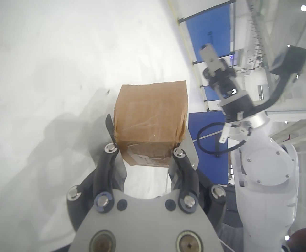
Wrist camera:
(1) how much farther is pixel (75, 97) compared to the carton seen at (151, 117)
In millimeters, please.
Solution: 28
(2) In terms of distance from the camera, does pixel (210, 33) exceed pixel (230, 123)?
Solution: Yes
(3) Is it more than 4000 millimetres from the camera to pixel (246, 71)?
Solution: Yes
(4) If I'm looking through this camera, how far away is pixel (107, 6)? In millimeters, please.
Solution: 179
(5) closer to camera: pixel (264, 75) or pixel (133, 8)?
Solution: pixel (133, 8)
